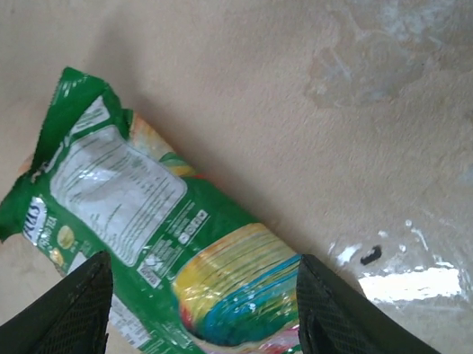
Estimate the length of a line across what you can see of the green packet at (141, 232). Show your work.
Real size ≈ 15.4 cm
Edge pixels: (37, 147), (288, 353)
Size in pixels = √((288 - 37)² + (353 - 147)²) = 325 px
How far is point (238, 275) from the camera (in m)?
0.143
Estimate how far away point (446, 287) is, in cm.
12.3
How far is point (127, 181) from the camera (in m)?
0.155
